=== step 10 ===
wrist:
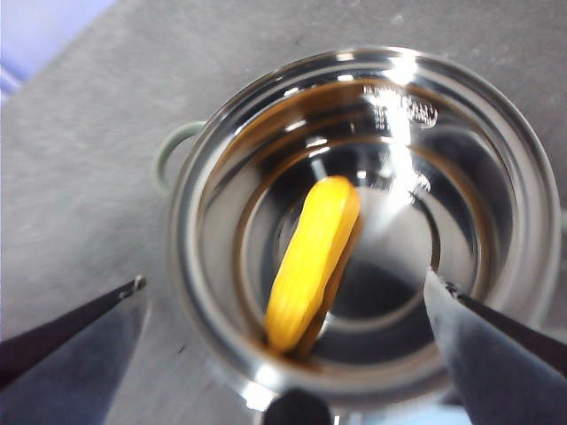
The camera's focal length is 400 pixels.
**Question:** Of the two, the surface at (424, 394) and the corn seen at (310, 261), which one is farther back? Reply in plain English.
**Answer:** I'd go with the corn seen at (310, 261).

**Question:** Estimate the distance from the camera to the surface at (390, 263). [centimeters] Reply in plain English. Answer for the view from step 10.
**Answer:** Its depth is about 33.2 cm.

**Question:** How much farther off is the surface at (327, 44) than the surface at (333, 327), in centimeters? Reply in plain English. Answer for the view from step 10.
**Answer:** Roughly 16.2 cm farther from the camera.

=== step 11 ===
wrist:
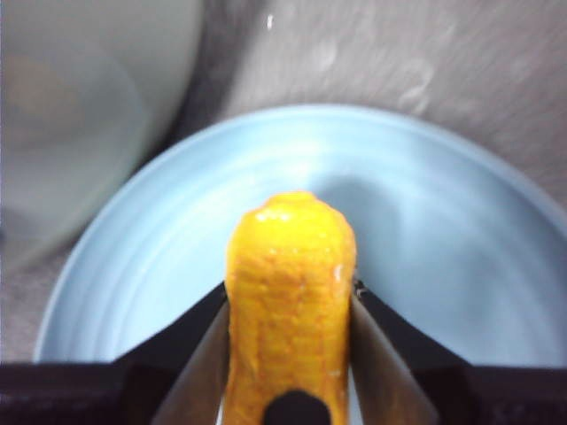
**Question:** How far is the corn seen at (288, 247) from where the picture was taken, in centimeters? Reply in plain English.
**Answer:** 10.3 cm or so.

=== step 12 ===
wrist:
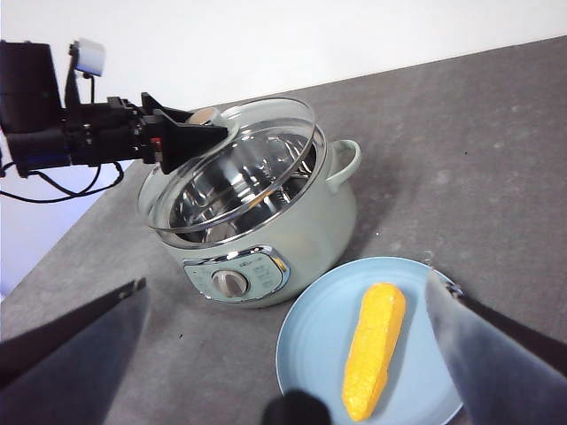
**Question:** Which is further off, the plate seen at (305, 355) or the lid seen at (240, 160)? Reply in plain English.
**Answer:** Farther: the lid

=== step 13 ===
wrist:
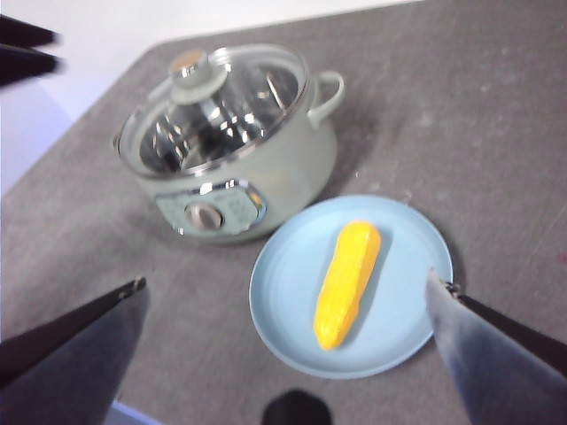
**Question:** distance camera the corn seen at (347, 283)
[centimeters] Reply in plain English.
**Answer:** About 36.9 cm from the camera.

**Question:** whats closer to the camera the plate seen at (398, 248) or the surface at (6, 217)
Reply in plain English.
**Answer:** It looks like the plate seen at (398, 248) is nearer.

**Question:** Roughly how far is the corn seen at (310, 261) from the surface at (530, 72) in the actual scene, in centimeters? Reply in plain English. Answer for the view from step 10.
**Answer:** Best guess: 30.9 cm.

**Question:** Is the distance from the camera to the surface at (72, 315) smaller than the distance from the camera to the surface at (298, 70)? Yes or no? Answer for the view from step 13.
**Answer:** yes

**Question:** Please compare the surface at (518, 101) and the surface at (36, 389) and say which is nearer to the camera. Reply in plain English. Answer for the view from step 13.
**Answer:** It looks like the surface at (36, 389) is nearer.

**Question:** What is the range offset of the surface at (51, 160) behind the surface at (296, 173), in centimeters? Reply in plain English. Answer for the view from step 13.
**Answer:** That's about 39.3 cm.

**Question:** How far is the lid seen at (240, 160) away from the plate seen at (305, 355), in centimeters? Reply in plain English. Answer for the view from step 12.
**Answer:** ~28.4 cm

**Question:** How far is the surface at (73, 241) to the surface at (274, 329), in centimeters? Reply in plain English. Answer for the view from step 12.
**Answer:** ~57.1 cm

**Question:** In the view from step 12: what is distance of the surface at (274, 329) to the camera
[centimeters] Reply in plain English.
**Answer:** Roughly 47.5 cm from the viewpoint.

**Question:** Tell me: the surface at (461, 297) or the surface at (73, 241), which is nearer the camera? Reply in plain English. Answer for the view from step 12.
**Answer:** Looks like the surface at (461, 297).

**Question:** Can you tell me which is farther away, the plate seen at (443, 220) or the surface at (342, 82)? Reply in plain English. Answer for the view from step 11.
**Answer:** My answer is the surface at (342, 82).

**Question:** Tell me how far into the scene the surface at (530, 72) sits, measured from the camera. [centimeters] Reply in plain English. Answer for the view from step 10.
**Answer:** 40.4 cm or so.

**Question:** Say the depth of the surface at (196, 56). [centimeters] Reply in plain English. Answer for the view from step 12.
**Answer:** Around 97.2 cm.

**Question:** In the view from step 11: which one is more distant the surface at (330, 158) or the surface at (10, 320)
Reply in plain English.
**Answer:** The surface at (10, 320) is further.

